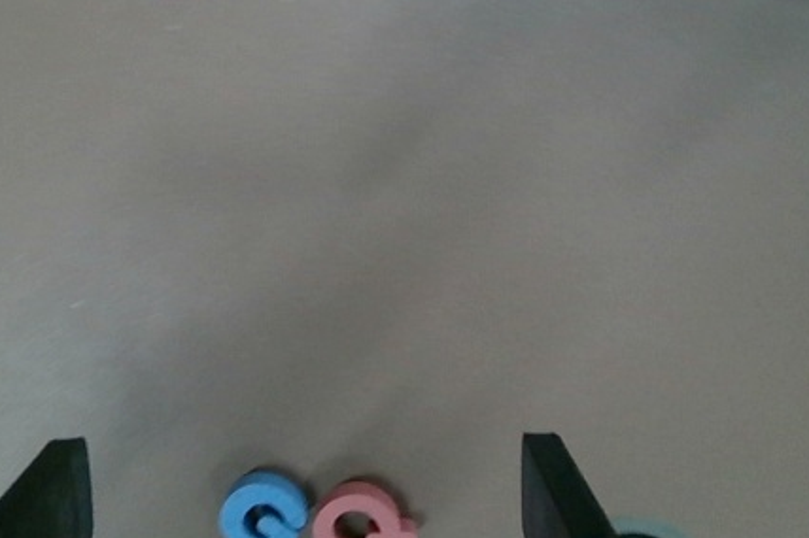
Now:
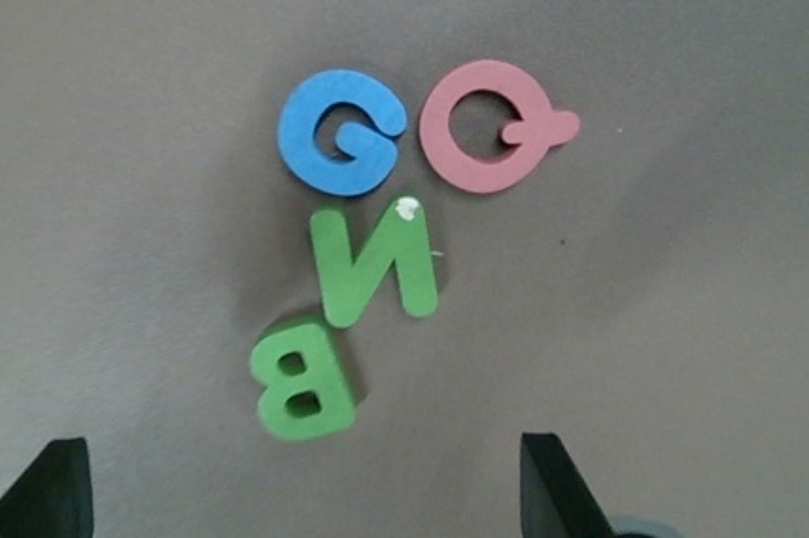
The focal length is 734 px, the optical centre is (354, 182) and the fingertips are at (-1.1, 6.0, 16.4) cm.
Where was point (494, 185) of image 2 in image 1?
out of view
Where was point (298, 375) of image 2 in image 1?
out of view
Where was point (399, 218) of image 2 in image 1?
out of view
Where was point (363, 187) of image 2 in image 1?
out of view
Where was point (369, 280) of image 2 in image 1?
out of view
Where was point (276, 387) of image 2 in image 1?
out of view
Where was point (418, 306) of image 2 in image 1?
out of view
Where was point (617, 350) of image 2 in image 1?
out of view
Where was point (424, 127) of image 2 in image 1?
[316, 528]
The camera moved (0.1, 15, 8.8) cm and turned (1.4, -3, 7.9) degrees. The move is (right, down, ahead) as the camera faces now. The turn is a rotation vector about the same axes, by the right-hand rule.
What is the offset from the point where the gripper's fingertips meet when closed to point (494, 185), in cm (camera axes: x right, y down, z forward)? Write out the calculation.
Same point in image 1: out of view, so can't triangulate
Depth ≈ 18.3 cm
Right of the camera = (x − centre x) × depth / focal length = (494 − 354) × 18.3 / 734 = 3.5 cm
Down from the camera = (y − centre y) × depth / focal length = (185 − 182) × 18.3 / 734 = 0.1 cm
From the fingertips = (right, down, depth) − fingertips = (3.5, 0.1, 18.3) − (-1.1, 6.0, 16.4) = (4.6, -5.9, 1.9) cm
Would closing now pinch that exact spot? no
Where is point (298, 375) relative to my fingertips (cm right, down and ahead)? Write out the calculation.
Same point in image 1: out of view, so can't triangulate
Depth ≈ 19.6 cm
Right of the camera = (x − centre x) × depth / focal length = (298 − 354) × 19.6 / 734 = -1.5 cm
Down from the camera = (y − centre y) × depth / focal length = (375 − 182) × 19.6 / 734 = 5.2 cm
From the fingertips = (right, down, depth) − fingertips = (-1.5, 5.2, 19.6) − (-1.1, 6.0, 16.4) = (-0.4, -0.8, 3.2) cm
Would closing now pinch that exact spot? no
